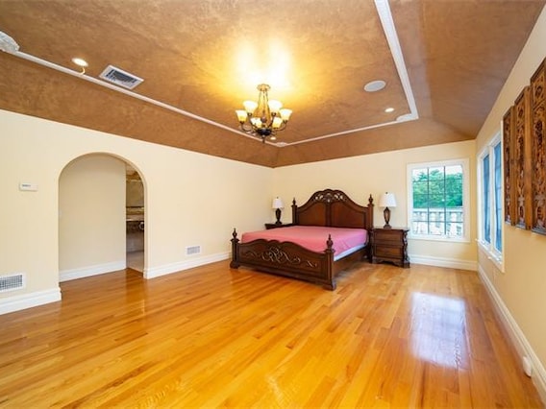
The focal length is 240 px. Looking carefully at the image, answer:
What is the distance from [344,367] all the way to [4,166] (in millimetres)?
4193

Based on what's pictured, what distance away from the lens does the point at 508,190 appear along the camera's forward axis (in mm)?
2322

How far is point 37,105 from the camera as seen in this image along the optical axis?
2.88 metres

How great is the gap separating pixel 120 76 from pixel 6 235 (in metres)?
2.33

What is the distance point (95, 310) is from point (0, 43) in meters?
2.86

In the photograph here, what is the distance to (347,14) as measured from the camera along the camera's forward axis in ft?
6.10

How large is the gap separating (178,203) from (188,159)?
0.90 m

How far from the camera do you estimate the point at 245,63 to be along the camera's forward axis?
2.48m

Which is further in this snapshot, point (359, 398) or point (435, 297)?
point (435, 297)

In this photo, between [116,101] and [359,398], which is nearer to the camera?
[359,398]

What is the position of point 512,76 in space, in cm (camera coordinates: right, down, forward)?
(220, -118, 225)

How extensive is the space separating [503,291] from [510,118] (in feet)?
5.86

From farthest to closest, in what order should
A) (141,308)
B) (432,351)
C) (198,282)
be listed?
(198,282)
(141,308)
(432,351)

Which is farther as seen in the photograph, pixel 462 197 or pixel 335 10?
pixel 462 197

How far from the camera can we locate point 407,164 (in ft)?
16.6

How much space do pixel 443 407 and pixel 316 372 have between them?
0.78 metres

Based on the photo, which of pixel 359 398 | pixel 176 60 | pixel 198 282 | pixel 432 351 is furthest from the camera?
pixel 198 282

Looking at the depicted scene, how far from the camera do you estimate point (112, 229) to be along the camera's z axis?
4.71 metres

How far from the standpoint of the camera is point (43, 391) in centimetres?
161

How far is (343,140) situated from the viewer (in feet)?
17.1

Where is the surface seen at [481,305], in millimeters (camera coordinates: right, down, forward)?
(2488, 1216, 2928)

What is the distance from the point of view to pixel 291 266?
13.1 ft

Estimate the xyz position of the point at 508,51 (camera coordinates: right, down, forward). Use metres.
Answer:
(1.95, -1.27, 2.03)
